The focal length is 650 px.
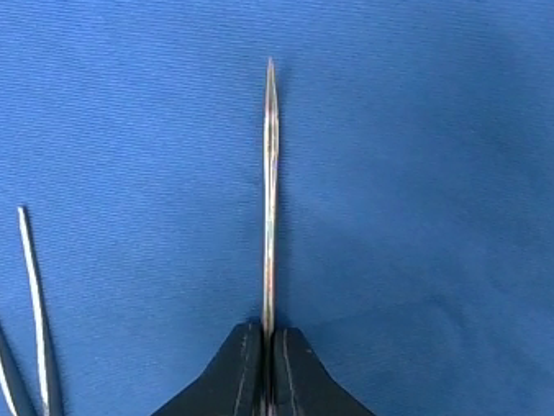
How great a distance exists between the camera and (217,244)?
0.478 ft

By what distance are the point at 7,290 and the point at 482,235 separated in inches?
4.38

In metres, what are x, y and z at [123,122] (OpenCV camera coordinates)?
(-0.033, -0.018, 0.141)

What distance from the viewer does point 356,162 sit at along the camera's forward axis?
5.44 inches

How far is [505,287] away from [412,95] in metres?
0.047

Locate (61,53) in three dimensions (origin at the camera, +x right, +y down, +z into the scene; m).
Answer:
(-0.046, -0.033, 0.138)

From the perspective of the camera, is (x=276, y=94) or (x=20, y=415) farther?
(x=20, y=415)

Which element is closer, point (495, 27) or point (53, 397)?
point (495, 27)

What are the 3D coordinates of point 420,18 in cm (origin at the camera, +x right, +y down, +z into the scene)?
(2.8, -3.7, 13.0)

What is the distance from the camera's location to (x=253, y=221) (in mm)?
144

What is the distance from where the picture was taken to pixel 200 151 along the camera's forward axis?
0.141 m

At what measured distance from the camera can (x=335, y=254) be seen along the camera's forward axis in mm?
144

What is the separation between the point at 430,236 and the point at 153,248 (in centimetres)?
6.2

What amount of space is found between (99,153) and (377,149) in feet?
0.199

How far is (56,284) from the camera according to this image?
15.2 cm

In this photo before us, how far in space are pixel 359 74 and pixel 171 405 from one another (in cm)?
7.6

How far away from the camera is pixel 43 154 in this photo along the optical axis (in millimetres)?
144

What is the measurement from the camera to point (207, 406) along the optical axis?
0.301 feet

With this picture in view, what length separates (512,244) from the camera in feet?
0.458

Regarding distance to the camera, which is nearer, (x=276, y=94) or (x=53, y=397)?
(x=276, y=94)

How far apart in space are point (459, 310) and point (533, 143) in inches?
1.56
